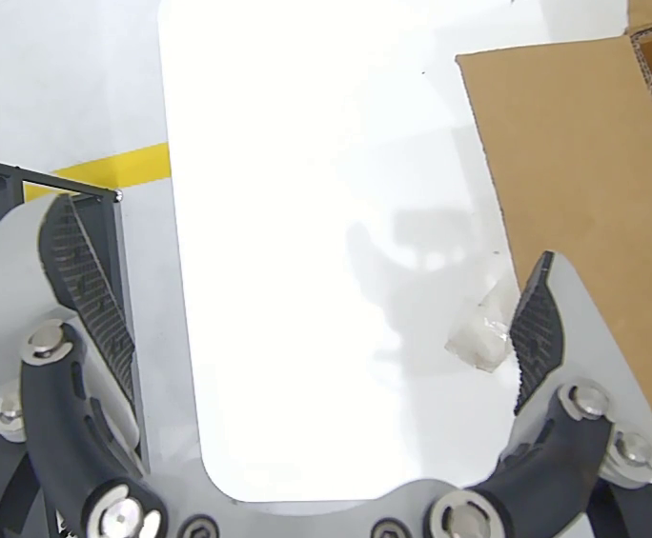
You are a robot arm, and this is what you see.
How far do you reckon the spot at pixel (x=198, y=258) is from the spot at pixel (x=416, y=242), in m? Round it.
Roughly 0.23 m
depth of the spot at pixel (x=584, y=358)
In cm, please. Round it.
Roughly 10 cm
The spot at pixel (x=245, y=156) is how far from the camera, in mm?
Roughly 481 mm
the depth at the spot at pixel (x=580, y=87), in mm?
Roughly 258 mm
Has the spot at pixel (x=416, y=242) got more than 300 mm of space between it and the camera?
Yes
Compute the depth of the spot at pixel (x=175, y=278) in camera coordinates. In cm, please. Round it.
Roughly 115 cm
